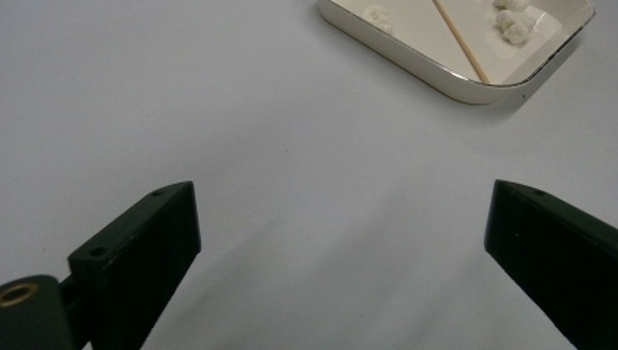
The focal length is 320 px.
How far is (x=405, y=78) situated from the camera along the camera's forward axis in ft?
0.609

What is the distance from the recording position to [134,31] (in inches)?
7.78

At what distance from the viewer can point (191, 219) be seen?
0.090m

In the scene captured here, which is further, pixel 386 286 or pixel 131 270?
pixel 386 286

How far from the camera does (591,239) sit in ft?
0.205

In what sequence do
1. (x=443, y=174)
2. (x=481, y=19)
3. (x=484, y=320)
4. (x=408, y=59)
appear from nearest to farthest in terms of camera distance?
(x=484, y=320) < (x=443, y=174) < (x=408, y=59) < (x=481, y=19)

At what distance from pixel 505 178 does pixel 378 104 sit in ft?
0.237

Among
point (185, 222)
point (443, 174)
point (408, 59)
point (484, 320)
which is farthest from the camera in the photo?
point (408, 59)

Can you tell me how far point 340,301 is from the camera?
0.115 meters

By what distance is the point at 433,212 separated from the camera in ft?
0.450

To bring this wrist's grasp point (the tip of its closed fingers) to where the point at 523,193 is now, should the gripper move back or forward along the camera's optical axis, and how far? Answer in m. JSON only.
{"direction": "back", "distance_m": 0.032}

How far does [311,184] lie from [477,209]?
0.244ft

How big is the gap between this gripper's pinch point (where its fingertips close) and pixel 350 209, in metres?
0.025

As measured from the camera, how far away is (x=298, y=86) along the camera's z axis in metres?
0.177

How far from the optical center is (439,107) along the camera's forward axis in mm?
174

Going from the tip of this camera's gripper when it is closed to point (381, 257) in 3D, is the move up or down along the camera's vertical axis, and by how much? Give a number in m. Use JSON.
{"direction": "down", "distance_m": 0.025}

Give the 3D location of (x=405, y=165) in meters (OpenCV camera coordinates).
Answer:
(0.046, -0.005, 0.150)

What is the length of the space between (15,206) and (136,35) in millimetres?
121

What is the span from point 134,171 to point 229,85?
6.8 centimetres

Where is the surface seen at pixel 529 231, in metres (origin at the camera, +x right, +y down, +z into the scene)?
(0.055, 0.014, 0.078)

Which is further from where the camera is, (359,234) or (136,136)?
(136,136)

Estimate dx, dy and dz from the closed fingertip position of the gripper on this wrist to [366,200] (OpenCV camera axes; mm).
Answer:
(15, 4, 25)

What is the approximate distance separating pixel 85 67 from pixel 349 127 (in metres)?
0.151

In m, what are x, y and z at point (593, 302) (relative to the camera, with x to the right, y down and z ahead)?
(0.056, 0.025, 0.062)

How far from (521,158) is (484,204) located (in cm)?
3.9

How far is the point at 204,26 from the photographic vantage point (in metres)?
0.204
